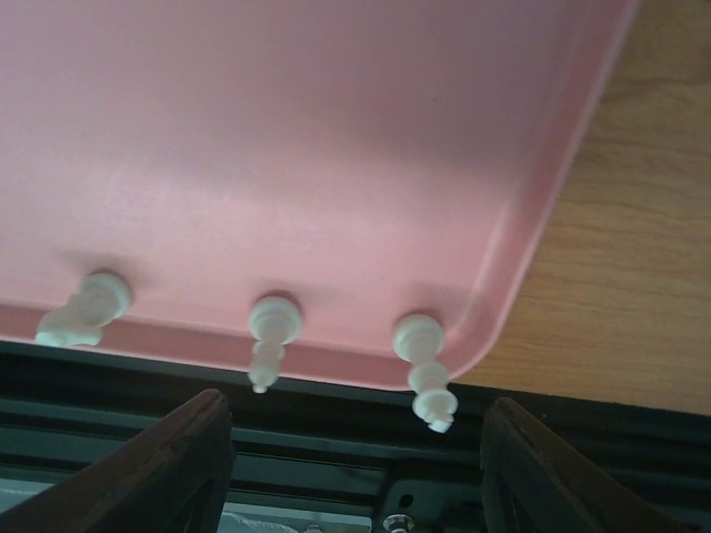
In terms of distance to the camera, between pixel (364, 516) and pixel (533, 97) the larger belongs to pixel (364, 516).
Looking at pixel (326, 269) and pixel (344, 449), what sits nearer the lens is pixel (326, 269).
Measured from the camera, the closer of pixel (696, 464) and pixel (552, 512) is pixel (552, 512).
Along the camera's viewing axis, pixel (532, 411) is 19.5 cm out.
